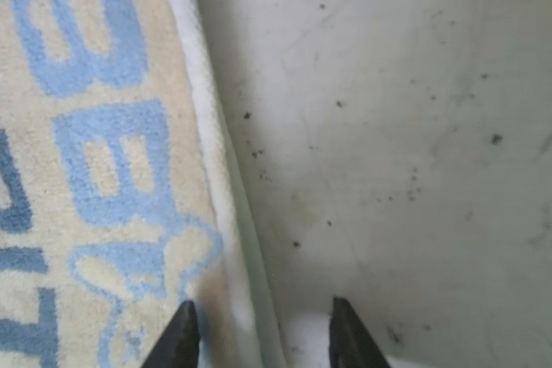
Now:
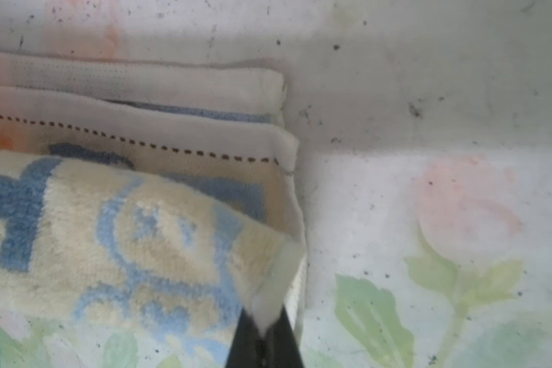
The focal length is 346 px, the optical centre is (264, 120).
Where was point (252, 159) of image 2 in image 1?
hidden
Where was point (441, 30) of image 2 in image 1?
[425, 247]
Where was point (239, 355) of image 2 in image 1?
on the gripper
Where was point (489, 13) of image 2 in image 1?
[485, 237]
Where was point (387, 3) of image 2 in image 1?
[356, 206]
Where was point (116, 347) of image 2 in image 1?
out of view
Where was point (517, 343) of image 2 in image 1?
out of view
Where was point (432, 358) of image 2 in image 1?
out of view
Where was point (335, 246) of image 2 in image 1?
out of view
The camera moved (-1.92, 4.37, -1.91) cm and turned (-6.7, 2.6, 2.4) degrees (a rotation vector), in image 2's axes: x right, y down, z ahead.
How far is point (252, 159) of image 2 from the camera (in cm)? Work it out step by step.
Match in image 1: hidden, so can't triangulate
Depth ≈ 13.4 cm
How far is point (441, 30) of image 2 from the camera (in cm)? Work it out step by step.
Match in image 1: (425, 247)
Lens distortion: small, but non-square pixels can throw off triangulation
Depth ≈ 10.8 cm
